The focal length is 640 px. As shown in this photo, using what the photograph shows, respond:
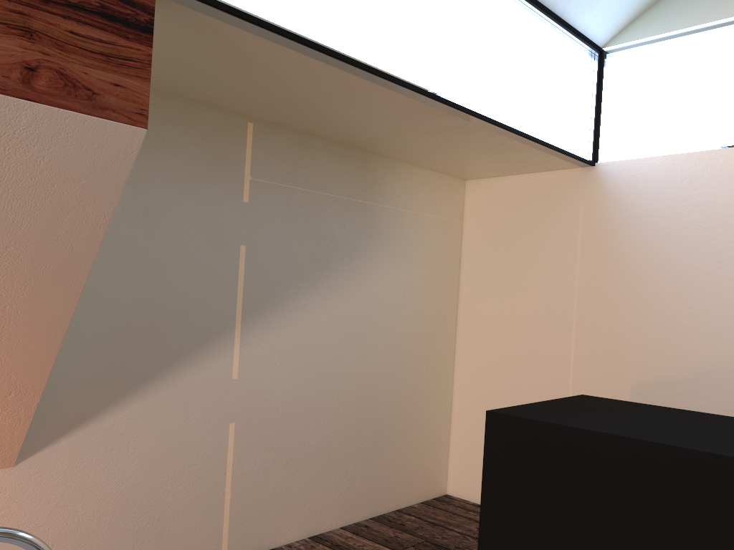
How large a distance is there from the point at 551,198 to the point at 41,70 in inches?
106

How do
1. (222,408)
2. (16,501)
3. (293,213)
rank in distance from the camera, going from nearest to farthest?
(16,501) → (222,408) → (293,213)

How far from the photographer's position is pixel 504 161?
3.29m

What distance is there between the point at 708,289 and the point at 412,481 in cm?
184

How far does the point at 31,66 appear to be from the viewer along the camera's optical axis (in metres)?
1.36

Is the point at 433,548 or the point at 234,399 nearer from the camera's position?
the point at 234,399

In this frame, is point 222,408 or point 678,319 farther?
point 678,319

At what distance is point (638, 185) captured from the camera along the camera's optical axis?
313 centimetres

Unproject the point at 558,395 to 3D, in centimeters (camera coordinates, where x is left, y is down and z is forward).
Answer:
(-102, 51, 338)

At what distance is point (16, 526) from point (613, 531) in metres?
1.97

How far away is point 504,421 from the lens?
91.5 inches

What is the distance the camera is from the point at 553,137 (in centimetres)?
307

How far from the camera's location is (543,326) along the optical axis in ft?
11.3

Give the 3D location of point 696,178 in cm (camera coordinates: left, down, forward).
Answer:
(-153, -56, 294)

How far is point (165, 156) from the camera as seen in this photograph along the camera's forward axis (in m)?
2.44

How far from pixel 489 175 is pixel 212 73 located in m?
1.94

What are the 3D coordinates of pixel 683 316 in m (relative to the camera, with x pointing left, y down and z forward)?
(-1.47, 0.07, 2.95)

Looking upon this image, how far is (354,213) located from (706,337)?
174 cm

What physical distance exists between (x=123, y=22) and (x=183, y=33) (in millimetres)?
378

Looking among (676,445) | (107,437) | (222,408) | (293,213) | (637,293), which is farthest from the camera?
(637,293)

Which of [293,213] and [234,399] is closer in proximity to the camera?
[234,399]

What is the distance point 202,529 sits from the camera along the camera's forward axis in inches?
105

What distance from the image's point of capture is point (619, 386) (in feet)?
10.3
